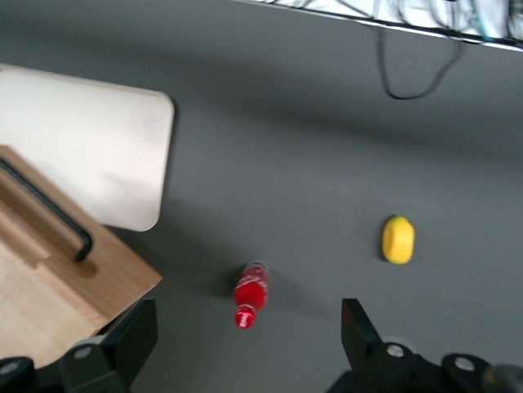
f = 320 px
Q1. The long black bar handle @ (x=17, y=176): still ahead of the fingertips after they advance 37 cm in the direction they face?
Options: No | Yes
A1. No

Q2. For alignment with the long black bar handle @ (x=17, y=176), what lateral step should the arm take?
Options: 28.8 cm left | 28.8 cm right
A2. 28.8 cm left

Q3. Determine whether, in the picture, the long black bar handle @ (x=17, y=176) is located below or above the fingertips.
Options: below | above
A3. above

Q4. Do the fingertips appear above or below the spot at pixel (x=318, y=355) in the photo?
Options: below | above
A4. above

